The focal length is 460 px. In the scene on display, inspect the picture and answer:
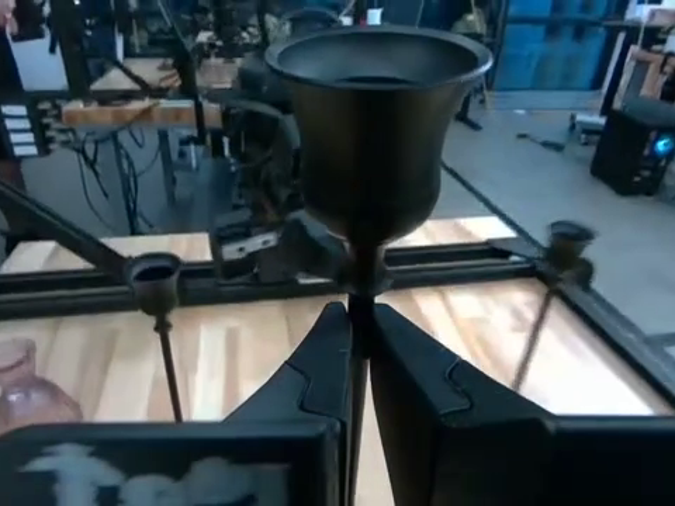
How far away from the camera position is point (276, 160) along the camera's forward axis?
38.5cm

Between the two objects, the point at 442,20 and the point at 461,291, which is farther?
the point at 442,20

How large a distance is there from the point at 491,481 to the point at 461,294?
564 mm

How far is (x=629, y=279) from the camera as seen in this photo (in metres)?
2.20

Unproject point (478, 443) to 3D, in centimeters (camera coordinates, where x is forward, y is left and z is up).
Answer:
(5.2, -1.6, -2.1)

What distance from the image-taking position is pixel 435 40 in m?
0.09

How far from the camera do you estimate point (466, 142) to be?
3966 mm

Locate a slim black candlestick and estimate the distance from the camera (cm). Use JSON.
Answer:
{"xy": [367, 114], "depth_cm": 7.7}

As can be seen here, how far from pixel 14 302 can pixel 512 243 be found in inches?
25.42

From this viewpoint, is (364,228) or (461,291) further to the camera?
(461,291)

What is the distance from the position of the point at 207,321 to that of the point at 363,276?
459mm

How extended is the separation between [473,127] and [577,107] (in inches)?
61.58

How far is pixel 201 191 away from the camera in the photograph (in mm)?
2476

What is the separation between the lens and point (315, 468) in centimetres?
3.4

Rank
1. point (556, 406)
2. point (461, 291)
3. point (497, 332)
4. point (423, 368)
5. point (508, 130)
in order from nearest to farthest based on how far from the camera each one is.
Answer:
point (423, 368)
point (556, 406)
point (497, 332)
point (461, 291)
point (508, 130)

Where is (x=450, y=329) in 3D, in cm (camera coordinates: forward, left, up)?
(53.4, -13.0, -8.8)

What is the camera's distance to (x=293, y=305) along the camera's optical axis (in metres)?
0.56

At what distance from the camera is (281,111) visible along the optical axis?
377mm
